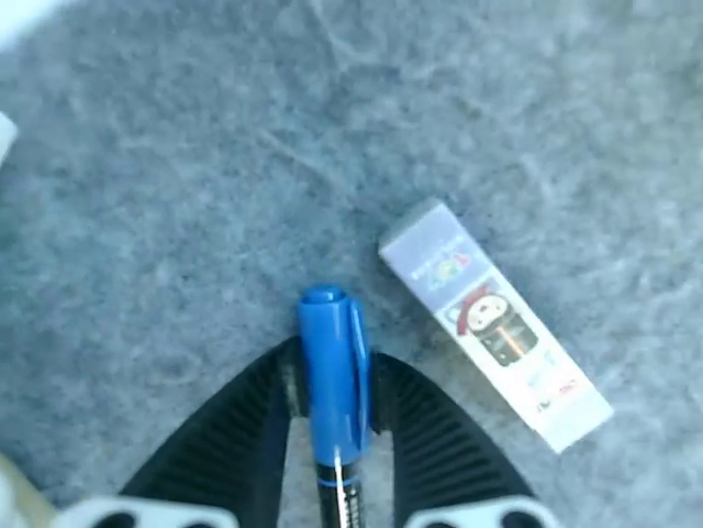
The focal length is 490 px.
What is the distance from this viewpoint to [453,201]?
4.25 inches

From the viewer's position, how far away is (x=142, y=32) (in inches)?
3.95

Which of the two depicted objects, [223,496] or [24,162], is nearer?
[223,496]

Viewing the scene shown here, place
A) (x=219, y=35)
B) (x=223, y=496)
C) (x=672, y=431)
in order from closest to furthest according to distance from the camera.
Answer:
(x=223, y=496) → (x=219, y=35) → (x=672, y=431)

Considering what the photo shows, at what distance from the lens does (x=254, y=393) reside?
102 millimetres

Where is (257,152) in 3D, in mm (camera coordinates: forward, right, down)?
(106, -23, -24)

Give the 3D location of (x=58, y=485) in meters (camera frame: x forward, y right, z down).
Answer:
(0.124, -0.076, 0.055)

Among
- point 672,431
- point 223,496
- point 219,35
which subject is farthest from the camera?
point 672,431

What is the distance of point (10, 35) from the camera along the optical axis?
10.0 centimetres

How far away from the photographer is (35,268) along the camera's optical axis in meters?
0.111

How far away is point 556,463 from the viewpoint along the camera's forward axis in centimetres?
12.2

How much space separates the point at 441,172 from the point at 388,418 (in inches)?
2.12

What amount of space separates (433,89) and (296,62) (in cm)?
2.9

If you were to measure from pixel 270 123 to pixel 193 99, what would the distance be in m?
0.016

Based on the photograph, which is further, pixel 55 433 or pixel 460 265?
pixel 55 433

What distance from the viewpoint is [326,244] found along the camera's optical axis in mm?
110

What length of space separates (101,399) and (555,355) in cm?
10.4

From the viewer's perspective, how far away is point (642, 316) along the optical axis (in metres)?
0.114

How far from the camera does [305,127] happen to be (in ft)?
0.342

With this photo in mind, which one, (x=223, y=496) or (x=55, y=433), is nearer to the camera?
(x=223, y=496)

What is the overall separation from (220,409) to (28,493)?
0.211ft

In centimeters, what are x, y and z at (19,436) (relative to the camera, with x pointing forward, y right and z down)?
(12.1, -8.4, 4.2)

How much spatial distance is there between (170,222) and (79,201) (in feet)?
0.065
